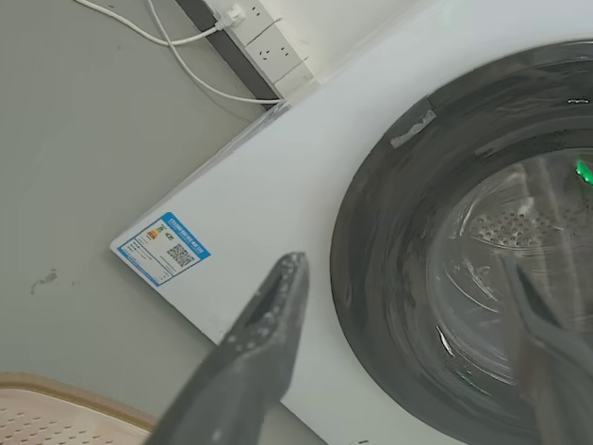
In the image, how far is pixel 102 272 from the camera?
2.175 ft

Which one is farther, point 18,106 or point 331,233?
point 18,106

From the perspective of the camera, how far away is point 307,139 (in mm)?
460

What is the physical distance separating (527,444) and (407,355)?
0.20 metres

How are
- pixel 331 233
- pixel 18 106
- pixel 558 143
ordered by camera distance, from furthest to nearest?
pixel 18 106, pixel 331 233, pixel 558 143

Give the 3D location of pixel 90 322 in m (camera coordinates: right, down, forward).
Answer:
(-0.242, 0.122, 0.621)

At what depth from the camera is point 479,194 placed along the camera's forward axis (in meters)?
0.43

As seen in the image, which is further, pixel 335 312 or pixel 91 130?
pixel 91 130

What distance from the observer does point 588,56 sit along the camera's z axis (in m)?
0.31

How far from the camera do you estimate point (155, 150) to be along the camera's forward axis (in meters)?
0.84

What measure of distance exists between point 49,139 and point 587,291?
726mm

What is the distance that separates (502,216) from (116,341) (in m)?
0.49

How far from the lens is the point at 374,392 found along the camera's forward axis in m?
0.63

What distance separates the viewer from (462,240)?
1.583ft

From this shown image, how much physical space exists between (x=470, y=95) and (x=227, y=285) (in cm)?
38.3

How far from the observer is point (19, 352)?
1.815ft

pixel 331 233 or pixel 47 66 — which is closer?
pixel 331 233

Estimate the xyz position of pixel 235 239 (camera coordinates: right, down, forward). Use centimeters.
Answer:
(-6.8, 2.0, 56.3)

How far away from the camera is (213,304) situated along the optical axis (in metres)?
0.64

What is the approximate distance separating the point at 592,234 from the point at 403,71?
263 millimetres

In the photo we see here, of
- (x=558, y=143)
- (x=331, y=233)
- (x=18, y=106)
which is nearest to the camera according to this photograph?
(x=558, y=143)

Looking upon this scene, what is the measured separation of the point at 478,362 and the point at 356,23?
0.76m

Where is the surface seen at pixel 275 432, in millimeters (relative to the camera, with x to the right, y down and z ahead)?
(-32, 316, 713)
